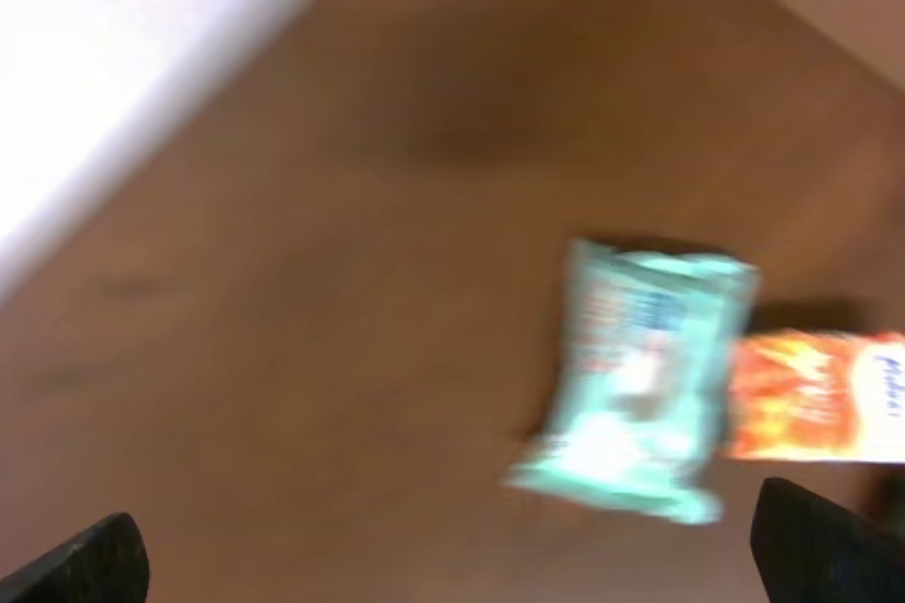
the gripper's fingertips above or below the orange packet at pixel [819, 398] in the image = below
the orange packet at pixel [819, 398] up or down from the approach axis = down
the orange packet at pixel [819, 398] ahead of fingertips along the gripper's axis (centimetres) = 16.7
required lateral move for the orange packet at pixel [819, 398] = right
